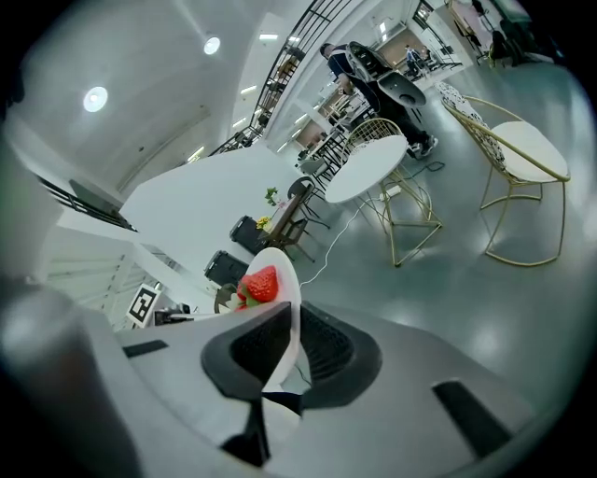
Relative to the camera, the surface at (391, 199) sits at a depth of 1.2 metres.
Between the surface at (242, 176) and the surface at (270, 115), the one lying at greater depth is the surface at (270, 115).
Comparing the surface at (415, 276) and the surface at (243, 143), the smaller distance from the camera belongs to the surface at (415, 276).
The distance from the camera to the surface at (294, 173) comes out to 4.1 metres.
